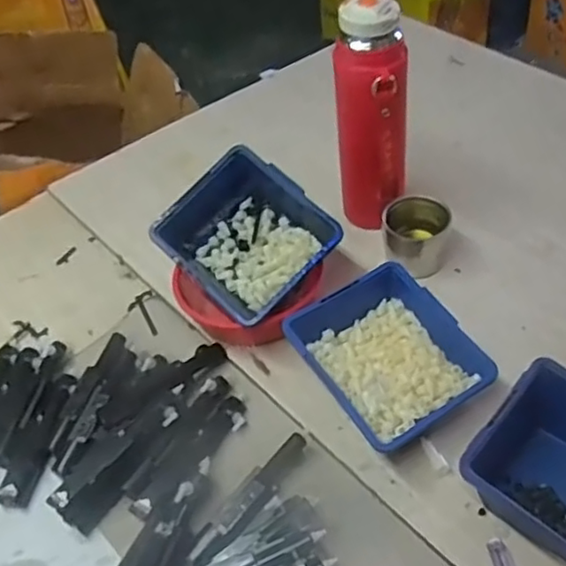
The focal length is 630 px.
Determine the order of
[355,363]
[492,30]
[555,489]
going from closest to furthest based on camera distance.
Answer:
[555,489] → [355,363] → [492,30]

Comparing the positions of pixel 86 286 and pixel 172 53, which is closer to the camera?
pixel 86 286

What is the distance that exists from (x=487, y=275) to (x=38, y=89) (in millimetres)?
718

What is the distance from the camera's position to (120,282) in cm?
66.8

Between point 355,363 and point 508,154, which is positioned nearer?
point 355,363

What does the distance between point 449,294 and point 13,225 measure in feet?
1.605

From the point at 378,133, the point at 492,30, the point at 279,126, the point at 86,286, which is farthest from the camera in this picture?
the point at 492,30

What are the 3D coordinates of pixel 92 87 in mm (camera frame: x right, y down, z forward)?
(-283, -293, 1016)

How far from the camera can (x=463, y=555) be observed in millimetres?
424

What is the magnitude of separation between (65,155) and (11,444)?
65.1 centimetres

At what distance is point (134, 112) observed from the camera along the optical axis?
1.010m

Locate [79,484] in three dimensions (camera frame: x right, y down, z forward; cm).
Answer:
(-15.2, 15.2, 48.6)

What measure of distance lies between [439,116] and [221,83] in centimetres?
169.0

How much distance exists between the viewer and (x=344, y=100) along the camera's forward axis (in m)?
0.578

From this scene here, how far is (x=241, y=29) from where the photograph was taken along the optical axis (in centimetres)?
234.9

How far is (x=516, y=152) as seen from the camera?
718 millimetres

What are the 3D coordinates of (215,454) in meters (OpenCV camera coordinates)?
(-0.054, 0.139, 0.513)

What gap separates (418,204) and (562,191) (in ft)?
0.601

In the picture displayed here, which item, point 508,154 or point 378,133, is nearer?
point 378,133

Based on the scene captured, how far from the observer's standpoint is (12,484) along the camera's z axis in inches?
20.15

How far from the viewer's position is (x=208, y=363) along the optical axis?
566mm

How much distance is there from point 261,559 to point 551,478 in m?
0.224

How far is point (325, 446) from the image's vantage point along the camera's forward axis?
1.635ft
